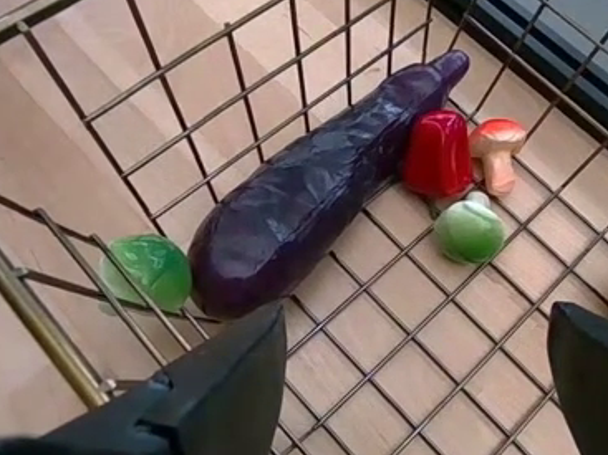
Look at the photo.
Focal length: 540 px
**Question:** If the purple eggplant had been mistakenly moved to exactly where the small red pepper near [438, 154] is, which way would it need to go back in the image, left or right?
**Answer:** left

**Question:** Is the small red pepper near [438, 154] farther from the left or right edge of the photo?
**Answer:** left

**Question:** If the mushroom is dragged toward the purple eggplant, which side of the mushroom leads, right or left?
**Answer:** left

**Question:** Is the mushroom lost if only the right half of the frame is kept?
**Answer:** no

